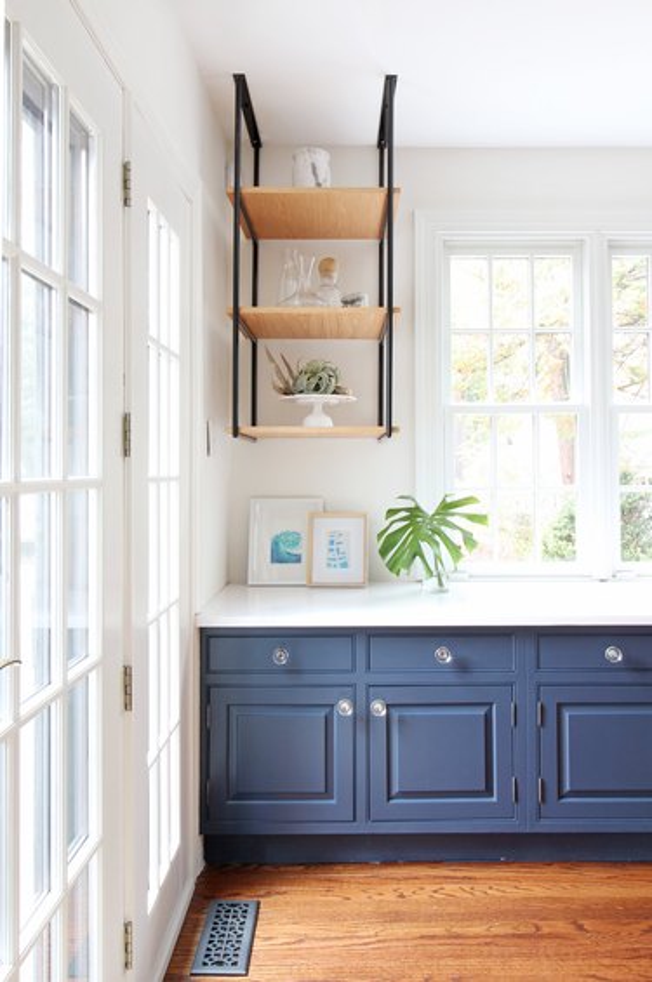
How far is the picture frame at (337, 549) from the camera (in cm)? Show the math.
Edge pixels: (337, 511), (337, 587)
Actual size: about 29.5 cm
Size in pixels = 587 - 511 = 76 px
Focal length: about 720 px
Distance = focal length * actual size / size in pixels = 720 * 29.5 / 76 = 279.5 cm
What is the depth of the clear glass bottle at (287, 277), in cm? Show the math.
Edge pixels: (290, 249), (287, 305)
Actual size: about 20.0 cm
Size in pixels = sqrt((290 - 287)^2 + (305 - 249)^2) = 56 px
Distance = focal length * actual size / size in pixels = 720 * 20.0 / 56 = 257.1 cm
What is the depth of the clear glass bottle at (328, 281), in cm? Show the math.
Edge pixels: (328, 256), (328, 306)
Actual size: about 18.2 cm
Size in pixels = 306 - 256 = 50 px
Distance = focal length * actual size / size in pixels = 720 * 18.2 / 50 = 262.1 cm
